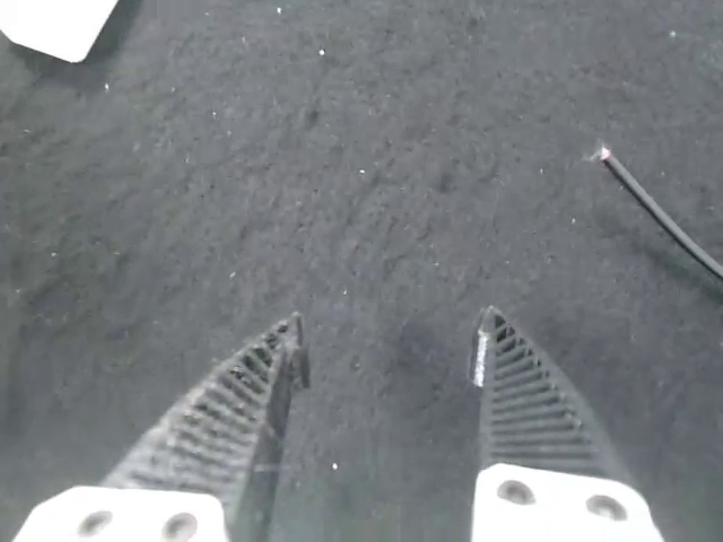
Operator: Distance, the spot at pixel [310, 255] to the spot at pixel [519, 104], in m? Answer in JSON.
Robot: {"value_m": 0.09}
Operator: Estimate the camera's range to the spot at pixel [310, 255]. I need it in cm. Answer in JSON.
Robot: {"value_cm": 17}
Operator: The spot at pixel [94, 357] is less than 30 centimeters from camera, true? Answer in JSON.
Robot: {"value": true}
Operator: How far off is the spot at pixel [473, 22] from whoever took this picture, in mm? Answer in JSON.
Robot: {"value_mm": 180}
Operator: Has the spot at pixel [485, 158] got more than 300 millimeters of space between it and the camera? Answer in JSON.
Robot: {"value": false}
